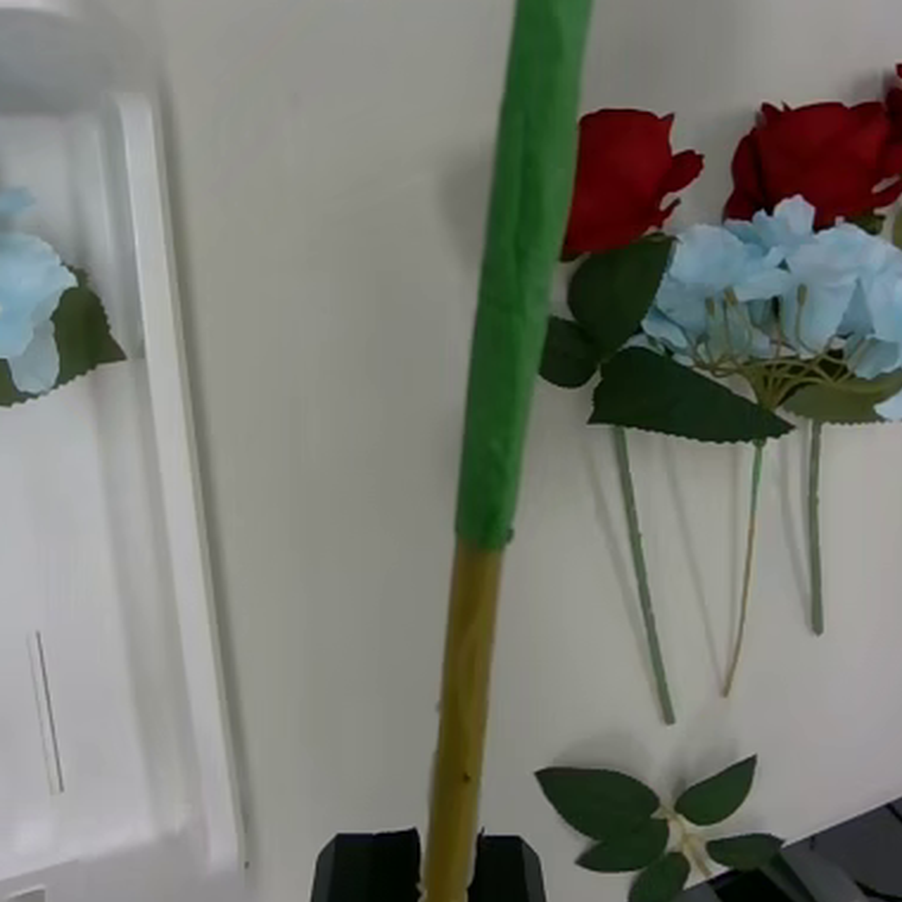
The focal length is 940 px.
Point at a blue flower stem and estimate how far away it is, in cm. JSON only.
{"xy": [812, 535], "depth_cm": 55.8}
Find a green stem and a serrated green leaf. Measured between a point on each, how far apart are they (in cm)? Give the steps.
Green stem: pixel (651, 630), depth ≈ 52.1 cm
Serrated green leaf: pixel (722, 793), depth ≈ 52.0 cm
Difference across the image ≈ 10.1 cm
Depth difference = 52.1 - 52.0 = 0.1 cm
Straight-line distance = √(difference across the image² + depth difference²) = √(10.1² + 0.1²) = 10.1 cm
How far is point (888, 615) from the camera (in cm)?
59.1
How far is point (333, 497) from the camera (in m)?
0.443
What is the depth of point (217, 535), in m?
0.425
